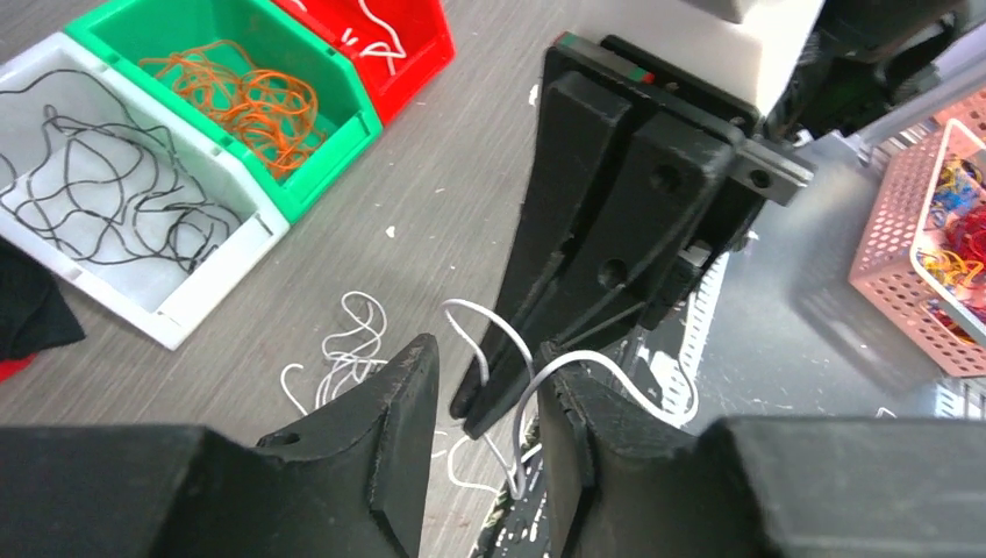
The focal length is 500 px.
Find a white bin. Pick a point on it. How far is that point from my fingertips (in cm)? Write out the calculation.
Where the fingertips would meet: pixel (484, 342), depth ≈ 14.9 cm
White bin: pixel (193, 293), depth ≈ 33.9 cm
Ahead = object depth - fingertip depth = 33.9 - 14.9 = 19.0 cm
Right of the fingertips ≈ -20.1 cm
Down from the fingertips ≈ -1.0 cm
Total distance = √(ahead² + right² + down²) = √(19.0² + (-20.1)² + (-1.0)²) = 27.7 cm
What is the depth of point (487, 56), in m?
0.546
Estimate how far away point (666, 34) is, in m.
0.129
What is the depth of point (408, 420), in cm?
10.0
